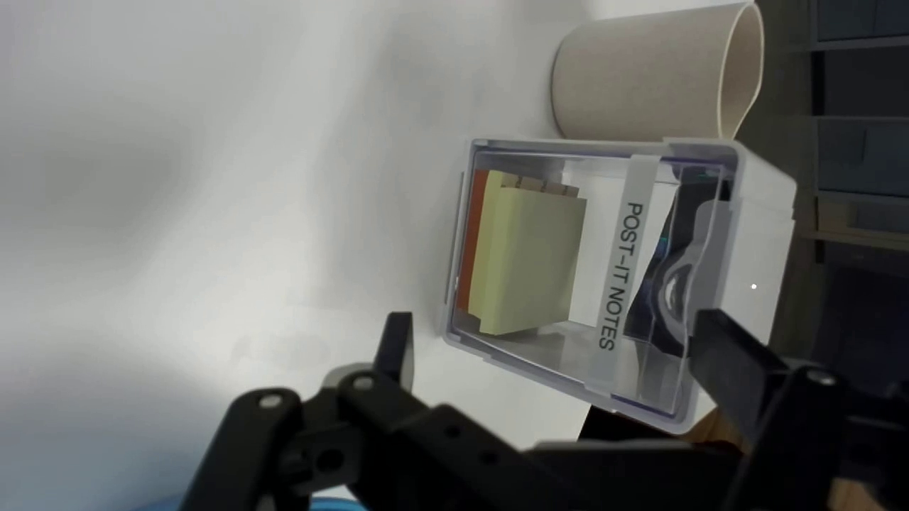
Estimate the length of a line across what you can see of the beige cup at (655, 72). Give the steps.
Actual size ≈ 12.4 cm
Edge pixels: (553, 76), (762, 69)
Size in the image = √((762 - 553)² + (76 - 69)²) = 209 px
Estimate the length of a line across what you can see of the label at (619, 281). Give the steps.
Actual size ≈ 9.9 cm
Edge pixels: (600, 386), (644, 155)
Size in the image = √((644 - 600)² + (386 - 155)²) = 235 px
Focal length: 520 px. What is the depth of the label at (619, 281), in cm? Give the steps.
Distance from the camera = focal length × actual size / size in the image = 520 × 9.9 / 235 = 21.9 cm
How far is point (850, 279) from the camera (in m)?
4.738
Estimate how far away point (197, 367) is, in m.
0.193
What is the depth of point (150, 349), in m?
0.179
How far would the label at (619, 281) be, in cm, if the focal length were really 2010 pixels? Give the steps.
Distance from the camera = focal length × actual size / size in the image = 2010 × 9.9 / 235 = 84.7 cm
